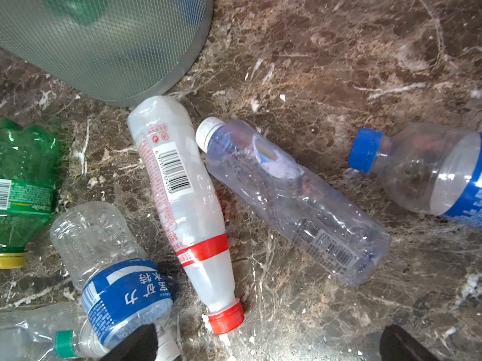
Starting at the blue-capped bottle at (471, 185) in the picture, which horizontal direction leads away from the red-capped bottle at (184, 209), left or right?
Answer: Right
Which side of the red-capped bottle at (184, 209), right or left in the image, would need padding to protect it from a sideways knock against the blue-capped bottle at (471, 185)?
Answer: Right
